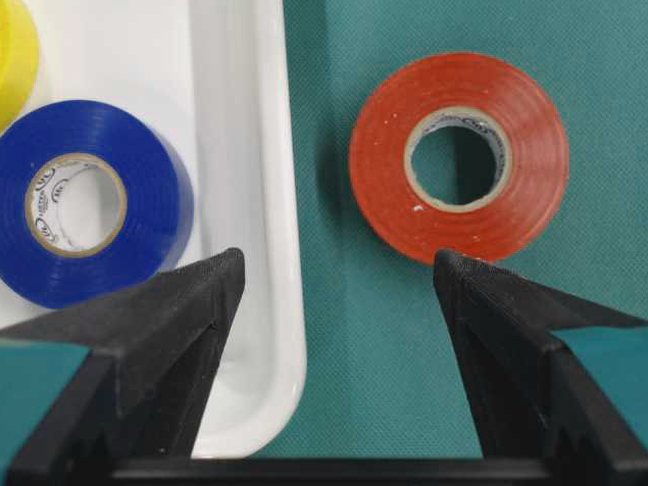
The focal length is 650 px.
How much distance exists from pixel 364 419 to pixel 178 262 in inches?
3.58

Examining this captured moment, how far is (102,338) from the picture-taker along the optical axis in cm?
9.9

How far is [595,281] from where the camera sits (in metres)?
0.236

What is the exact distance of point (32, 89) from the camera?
254mm

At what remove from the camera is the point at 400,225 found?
0.735ft

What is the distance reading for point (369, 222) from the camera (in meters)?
0.225

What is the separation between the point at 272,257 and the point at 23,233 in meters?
0.095

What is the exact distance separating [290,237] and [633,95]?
139 millimetres

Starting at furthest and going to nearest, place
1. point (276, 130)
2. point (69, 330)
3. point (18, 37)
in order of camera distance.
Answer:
1. point (18, 37)
2. point (276, 130)
3. point (69, 330)

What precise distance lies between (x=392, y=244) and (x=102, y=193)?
113 millimetres

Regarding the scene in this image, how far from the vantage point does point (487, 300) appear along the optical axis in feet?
0.413

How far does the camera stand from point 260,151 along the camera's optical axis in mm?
209

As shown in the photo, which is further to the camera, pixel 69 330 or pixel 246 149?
pixel 246 149

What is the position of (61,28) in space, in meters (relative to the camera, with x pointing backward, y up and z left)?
(-0.255, 0.086, 0.104)

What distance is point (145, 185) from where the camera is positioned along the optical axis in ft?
0.749

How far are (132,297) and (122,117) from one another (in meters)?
0.129

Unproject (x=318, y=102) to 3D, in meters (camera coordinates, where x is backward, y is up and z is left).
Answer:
(-0.247, 0.054, 0.002)

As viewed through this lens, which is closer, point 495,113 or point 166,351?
point 166,351

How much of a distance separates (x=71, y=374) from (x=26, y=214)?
0.524 feet

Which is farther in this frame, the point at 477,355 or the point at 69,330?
the point at 477,355

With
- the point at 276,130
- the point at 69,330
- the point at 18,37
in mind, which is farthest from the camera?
the point at 18,37

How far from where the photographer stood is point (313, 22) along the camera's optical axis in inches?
9.81

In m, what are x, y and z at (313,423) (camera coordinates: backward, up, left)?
(-0.240, -0.067, 0.004)
